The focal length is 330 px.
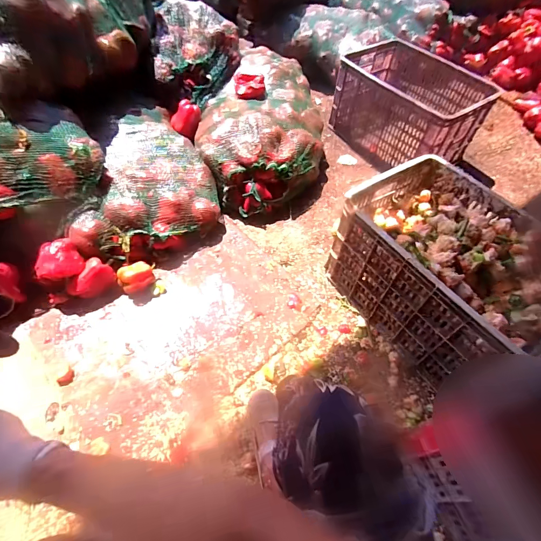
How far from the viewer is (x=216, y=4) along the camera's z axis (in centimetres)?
203.8

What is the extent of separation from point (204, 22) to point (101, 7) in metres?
0.372

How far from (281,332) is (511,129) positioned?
5.351 ft

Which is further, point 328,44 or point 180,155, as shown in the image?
point 328,44

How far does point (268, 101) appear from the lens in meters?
1.219

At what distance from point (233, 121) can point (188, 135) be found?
0.654ft

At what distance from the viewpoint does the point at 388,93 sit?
1.219 m

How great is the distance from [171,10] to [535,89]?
187.1 centimetres

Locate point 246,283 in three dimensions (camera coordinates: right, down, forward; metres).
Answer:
(-0.070, 0.039, 0.970)

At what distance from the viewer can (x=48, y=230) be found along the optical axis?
2.991 feet

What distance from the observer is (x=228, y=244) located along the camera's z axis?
105.8 centimetres

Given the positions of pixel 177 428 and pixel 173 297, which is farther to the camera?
pixel 173 297

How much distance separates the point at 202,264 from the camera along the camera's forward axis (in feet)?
3.265

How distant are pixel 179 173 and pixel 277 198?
32.6 centimetres

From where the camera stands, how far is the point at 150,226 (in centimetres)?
94.1

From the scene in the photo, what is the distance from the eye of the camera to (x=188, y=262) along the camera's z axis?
101.0 cm

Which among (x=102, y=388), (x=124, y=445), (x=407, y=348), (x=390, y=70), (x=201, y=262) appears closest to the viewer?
(x=124, y=445)

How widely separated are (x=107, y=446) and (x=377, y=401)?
62.2 centimetres

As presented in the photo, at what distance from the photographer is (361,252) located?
0.837m

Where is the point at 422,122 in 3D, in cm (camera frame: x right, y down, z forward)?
(53.0, -51.5, 115.7)

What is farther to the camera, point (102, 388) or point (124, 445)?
point (102, 388)

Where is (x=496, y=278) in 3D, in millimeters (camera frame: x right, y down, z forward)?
(519, 18, 763)

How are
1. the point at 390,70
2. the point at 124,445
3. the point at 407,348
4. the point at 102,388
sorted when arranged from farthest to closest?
the point at 390,70, the point at 407,348, the point at 102,388, the point at 124,445
